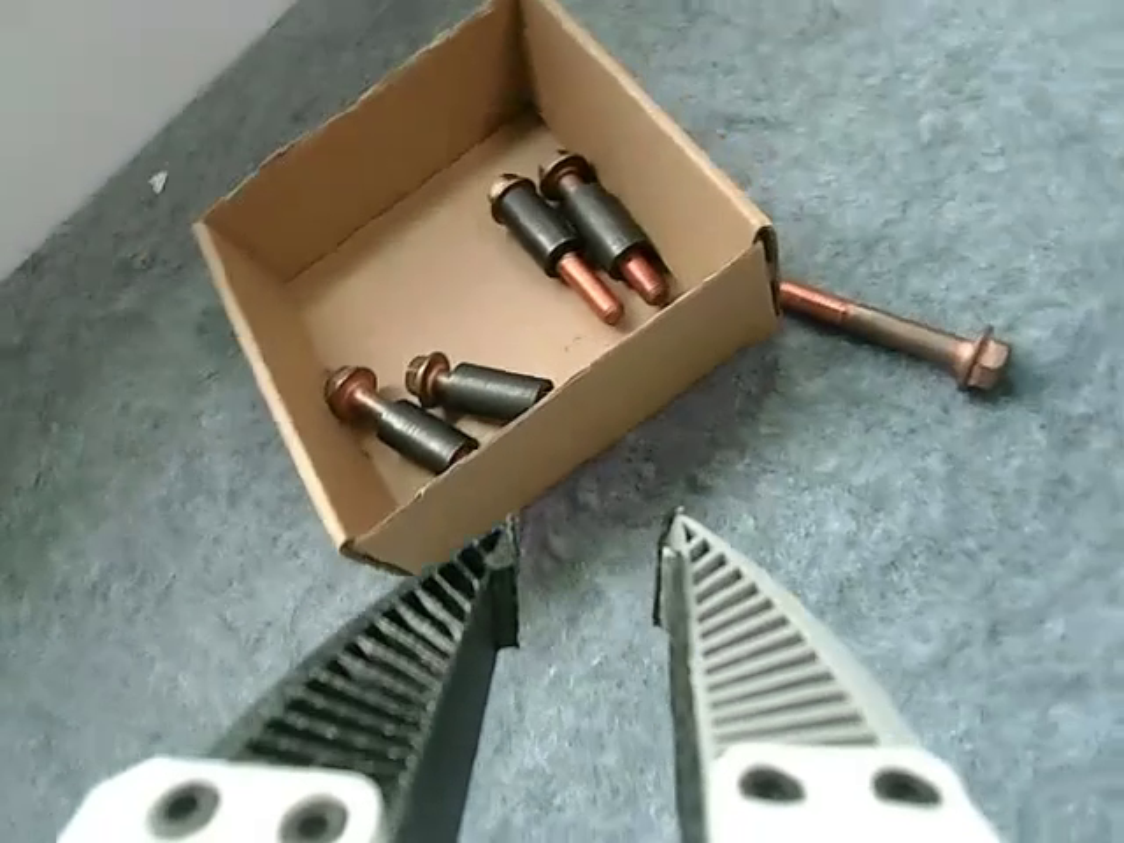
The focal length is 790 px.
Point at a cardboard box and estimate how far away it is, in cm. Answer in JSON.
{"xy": [360, 253], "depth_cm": 33.6}
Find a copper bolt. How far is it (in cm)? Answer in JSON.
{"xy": [977, 360], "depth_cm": 22.9}
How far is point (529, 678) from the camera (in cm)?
25.1
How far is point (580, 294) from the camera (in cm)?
28.3
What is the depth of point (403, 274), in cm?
32.5
